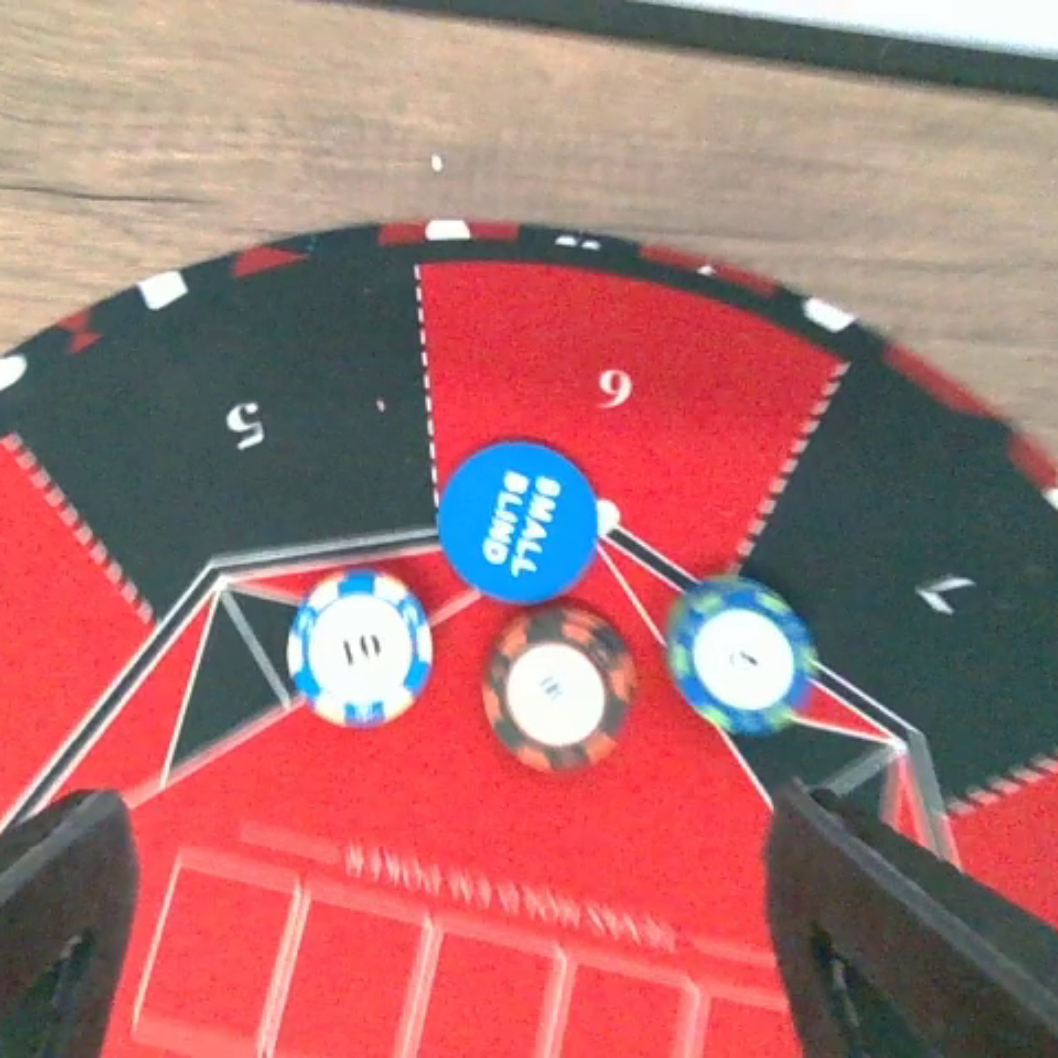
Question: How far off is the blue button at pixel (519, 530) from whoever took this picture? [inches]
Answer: 10.3 inches.

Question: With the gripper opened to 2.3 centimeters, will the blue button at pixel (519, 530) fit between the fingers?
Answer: No.

